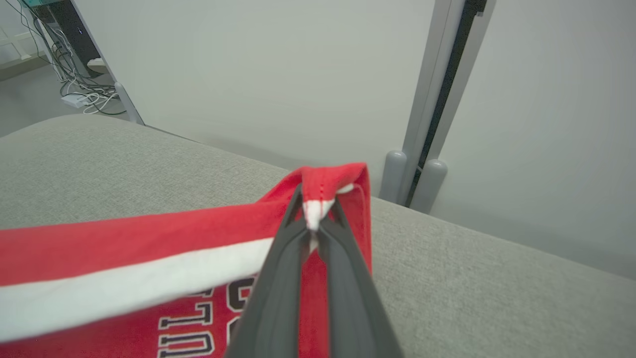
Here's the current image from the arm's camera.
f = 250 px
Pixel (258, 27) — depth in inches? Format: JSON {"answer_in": 17.2}
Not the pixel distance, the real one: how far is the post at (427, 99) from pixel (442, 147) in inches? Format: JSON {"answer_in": 3.6}
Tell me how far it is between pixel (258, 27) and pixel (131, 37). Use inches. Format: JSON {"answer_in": 16.1}
